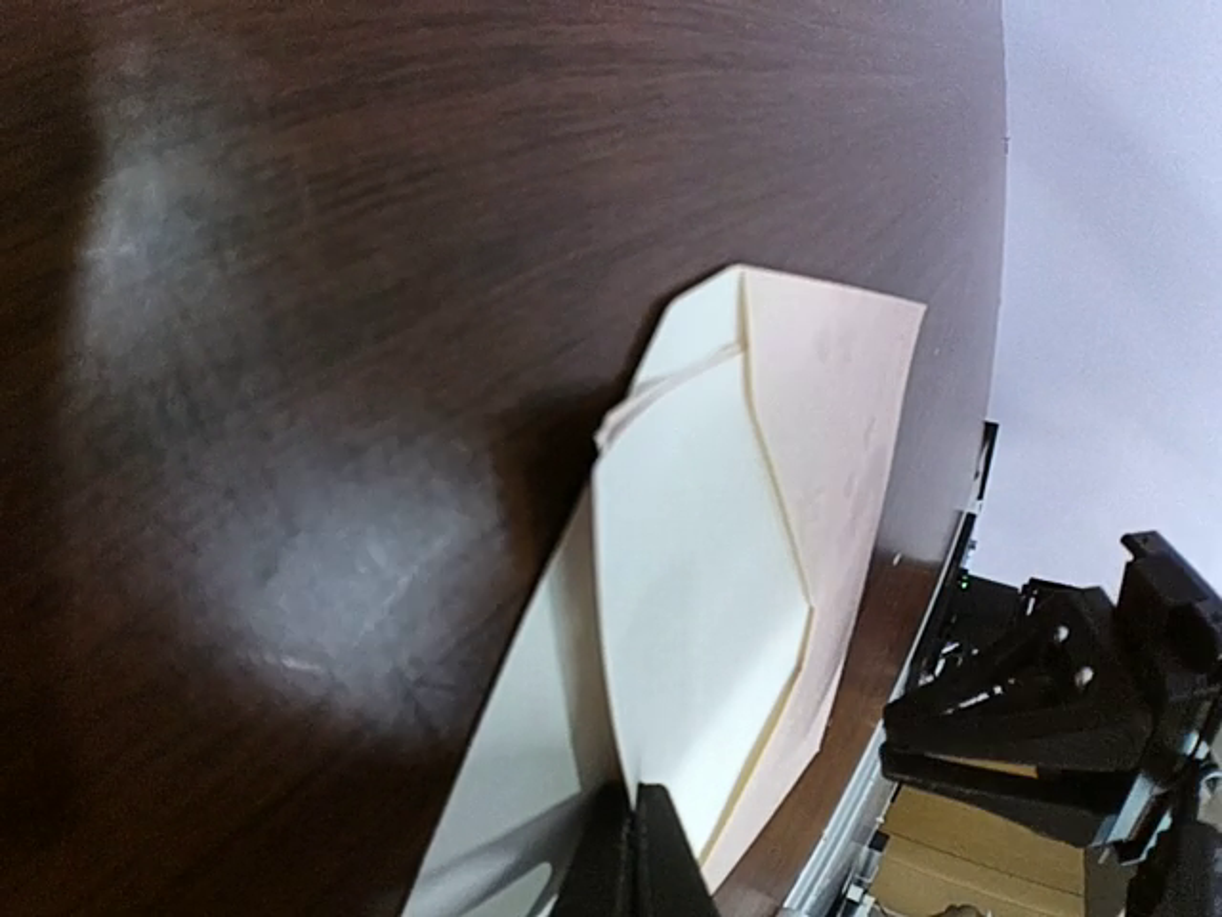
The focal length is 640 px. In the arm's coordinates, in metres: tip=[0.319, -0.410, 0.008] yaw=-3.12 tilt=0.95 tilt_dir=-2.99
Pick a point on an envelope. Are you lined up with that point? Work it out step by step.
Envelope: at (676, 658)
Spot straight below the gripper: (619, 803)
Gap right in the picture ≈ 0.012 m
Gap up in the picture ≈ 0.023 m
Picture right, in the arm's axes = (cos(yaw), sin(yaw)) = (cos(-3.12), sin(-3.12)) = (-1.000, -0.022)
Picture up, in the arm's axes = (-sin(yaw), cos(yaw)) = (0.022, -1.000)
Move = gap right × picture right + gap up × picture up = 0.012 × (-1.000, -0.022) + 0.023 × (0.022, -1.000) = (-0.011, -0.023) m
New position = tip + move = (0.319, -0.410) + (-0.011, -0.023) = (0.308, -0.433) m
Length of the move = √((-0.011)² + (-0.023)²) = 0.025 m
Lined up (within 0.02 m)? 0.025 ≥ 0.02, so no
